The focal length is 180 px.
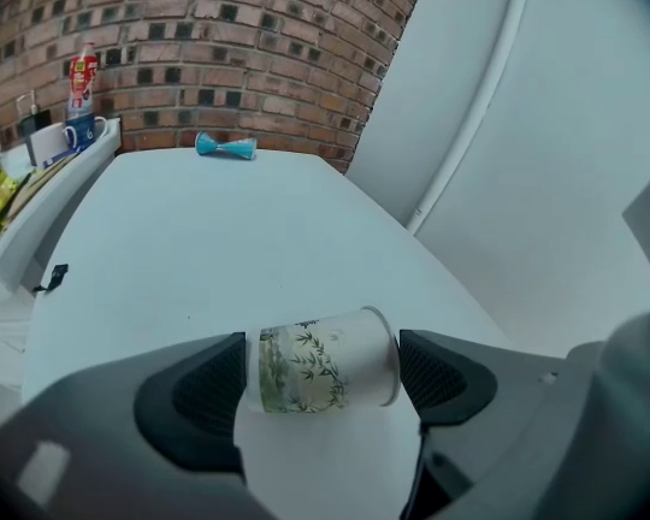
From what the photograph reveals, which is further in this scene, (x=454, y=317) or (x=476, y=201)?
(x=476, y=201)

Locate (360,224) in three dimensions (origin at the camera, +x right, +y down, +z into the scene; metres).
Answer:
(0.066, -0.065, 0.328)

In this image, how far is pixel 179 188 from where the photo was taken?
241 mm

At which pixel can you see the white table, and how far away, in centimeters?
(216,231), 20.7 centimeters

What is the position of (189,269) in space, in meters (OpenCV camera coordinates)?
(-0.138, 0.011, 0.162)

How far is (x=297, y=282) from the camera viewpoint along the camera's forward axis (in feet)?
0.644

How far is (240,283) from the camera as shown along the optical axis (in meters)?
0.172

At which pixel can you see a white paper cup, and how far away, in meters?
(325, 366), 0.086 meters

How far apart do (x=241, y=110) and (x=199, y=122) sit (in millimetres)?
129

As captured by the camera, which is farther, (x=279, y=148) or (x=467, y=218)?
(x=279, y=148)

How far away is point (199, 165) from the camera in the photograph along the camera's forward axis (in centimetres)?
30.7

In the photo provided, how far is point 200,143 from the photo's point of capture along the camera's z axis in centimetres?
31.4

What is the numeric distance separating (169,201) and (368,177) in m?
0.681

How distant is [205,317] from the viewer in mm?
138

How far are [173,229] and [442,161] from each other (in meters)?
0.629

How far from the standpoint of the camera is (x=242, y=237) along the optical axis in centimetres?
21.5

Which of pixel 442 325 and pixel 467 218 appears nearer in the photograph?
pixel 442 325

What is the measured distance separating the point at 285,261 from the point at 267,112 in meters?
0.536

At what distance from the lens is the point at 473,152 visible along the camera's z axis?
1.184 ft
